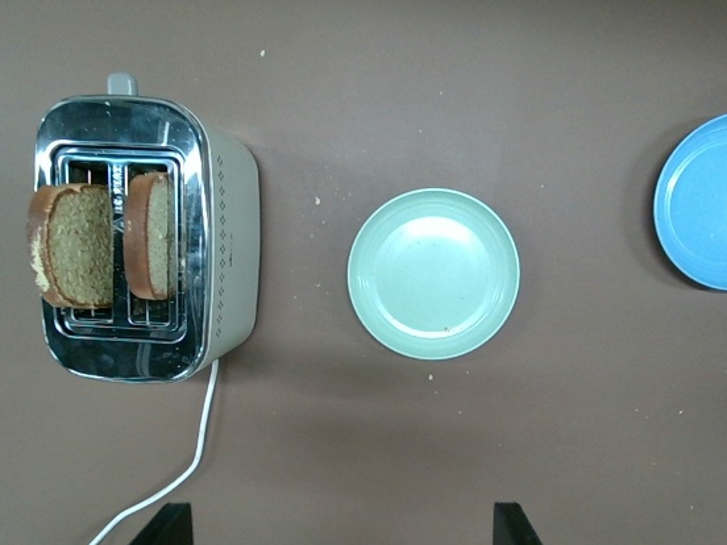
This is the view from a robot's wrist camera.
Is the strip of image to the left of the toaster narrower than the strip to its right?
yes
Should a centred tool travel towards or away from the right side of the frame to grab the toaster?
away from
